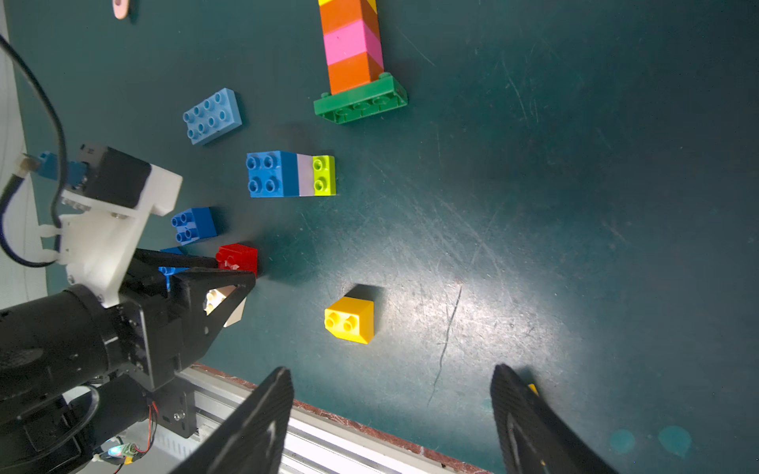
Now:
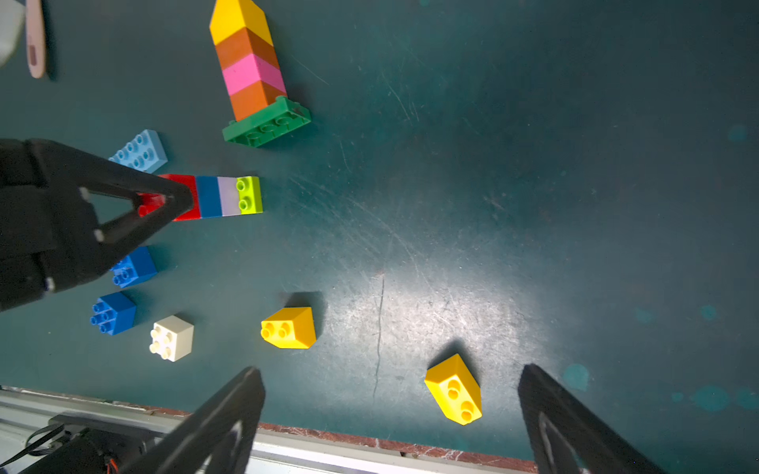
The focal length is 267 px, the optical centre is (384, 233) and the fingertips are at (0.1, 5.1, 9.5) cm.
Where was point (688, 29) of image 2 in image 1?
out of view
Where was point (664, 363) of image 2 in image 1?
out of view
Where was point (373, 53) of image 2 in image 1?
[496, 36]
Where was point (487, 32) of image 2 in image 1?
[651, 28]
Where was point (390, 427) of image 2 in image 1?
[441, 440]
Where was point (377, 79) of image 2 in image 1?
[495, 67]
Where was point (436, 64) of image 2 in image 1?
[574, 59]
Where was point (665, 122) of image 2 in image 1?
out of view
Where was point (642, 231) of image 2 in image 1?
out of view
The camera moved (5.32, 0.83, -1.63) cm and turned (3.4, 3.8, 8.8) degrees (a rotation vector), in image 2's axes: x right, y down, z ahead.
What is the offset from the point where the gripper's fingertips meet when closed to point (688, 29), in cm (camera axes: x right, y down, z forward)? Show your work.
Same point in image 1: out of view, so can't triangulate
Estimated depth ≈ 15.8 cm
Right of the camera ≈ 18.1 cm
Down from the camera ≈ -11.4 cm
From the fingertips = (right, down, depth) − fingertips = (18.1, -11.4, 15.8) − (0.1, 5.1, 9.5) = (18.0, -16.5, 6.3) cm
Would closing now pinch that exact spot? no
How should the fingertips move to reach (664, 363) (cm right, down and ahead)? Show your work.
Same point in image 1: out of view, so can't triangulate
Estimated depth ≈ 17.9 cm
Right of the camera ≈ 18.8 cm
Down from the camera ≈ 8.2 cm
From the fingertips = (right, down, depth) − fingertips = (18.8, 8.2, 17.9) − (0.1, 5.1, 9.5) = (18.7, 3.1, 8.4) cm
Would closing now pinch that exact spot? no
